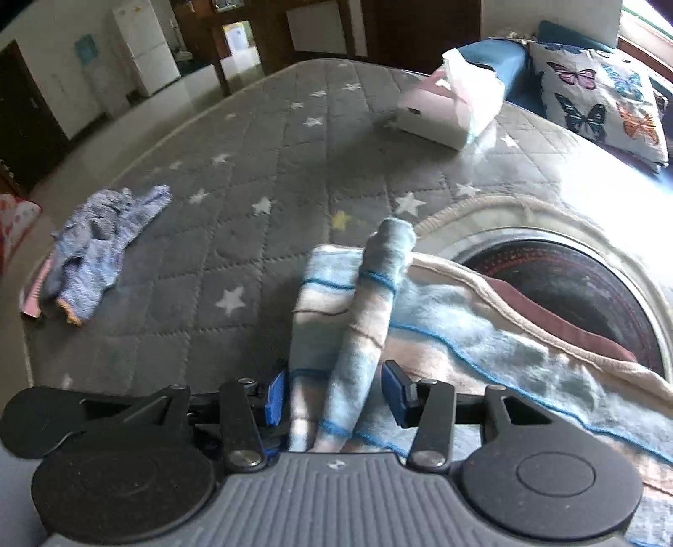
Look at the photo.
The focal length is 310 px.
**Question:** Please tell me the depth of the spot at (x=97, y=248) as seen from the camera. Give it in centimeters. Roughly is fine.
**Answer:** Estimated at 25 cm.

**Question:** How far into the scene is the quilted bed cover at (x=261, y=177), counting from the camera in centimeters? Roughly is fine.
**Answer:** Close to 30 cm.

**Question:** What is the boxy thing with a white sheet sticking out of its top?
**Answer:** A tissue box.

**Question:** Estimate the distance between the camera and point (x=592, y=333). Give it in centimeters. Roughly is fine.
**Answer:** Its depth is about 17 cm.

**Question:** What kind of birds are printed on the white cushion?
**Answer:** The white cushion is printed with butterflies, not birds.

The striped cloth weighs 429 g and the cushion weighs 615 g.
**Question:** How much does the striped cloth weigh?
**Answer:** The striped cloth weighs 429 g.

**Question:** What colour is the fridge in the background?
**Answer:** The fridge is white.

